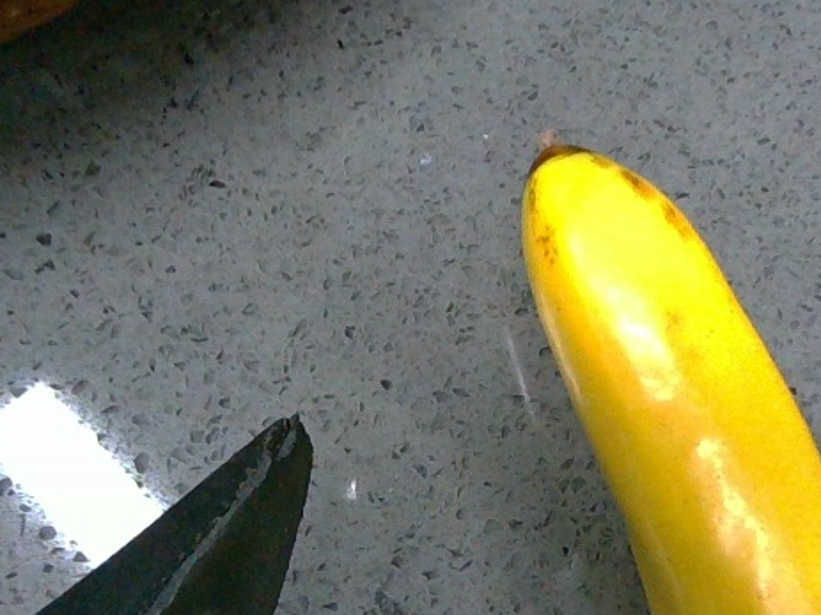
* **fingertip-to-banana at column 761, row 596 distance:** 44 mm
